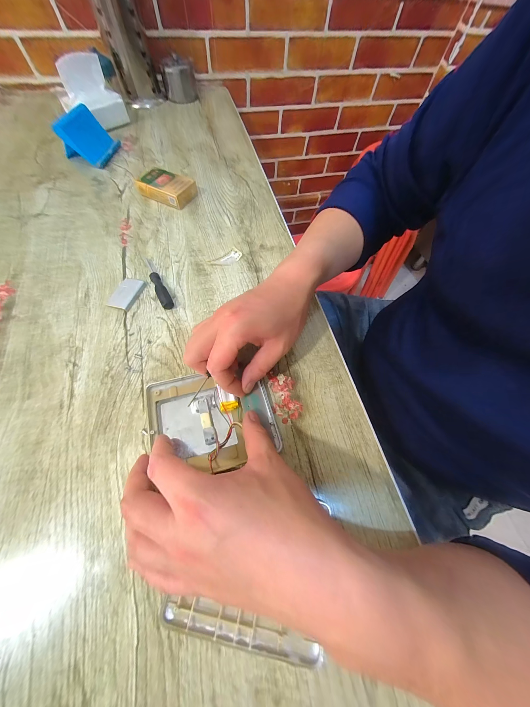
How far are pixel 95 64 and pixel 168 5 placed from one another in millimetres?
251

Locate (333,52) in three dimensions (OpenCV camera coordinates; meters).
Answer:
(0.204, -0.898, 0.673)

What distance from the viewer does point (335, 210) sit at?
0.283 metres

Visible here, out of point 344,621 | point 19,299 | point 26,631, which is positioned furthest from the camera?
point 19,299

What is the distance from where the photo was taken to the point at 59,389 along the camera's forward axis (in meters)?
0.250

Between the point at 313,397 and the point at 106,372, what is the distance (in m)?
0.242

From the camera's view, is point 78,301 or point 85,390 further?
point 78,301

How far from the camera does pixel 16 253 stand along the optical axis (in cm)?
33.0

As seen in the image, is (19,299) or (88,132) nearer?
(19,299)

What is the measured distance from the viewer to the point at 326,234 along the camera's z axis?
0.266 metres

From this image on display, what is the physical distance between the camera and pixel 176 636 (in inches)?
6.87

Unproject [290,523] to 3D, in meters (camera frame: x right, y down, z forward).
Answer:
(0.015, 0.102, 0.135)

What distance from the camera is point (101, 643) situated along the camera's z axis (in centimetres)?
17.1

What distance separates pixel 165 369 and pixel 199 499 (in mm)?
164

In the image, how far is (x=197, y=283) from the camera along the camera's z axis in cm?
32.6

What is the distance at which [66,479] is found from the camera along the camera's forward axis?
214 millimetres

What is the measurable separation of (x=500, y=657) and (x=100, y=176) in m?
0.733

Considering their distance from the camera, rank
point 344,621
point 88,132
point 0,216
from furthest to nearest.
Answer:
point 88,132 → point 0,216 → point 344,621

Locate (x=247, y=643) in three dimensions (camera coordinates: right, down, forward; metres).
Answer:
(-0.013, 0.219, 0.171)

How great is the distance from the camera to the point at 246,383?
23.2 cm

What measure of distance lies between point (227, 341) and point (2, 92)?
0.964 metres

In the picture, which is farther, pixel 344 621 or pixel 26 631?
pixel 26 631

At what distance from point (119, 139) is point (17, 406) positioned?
57.7 cm
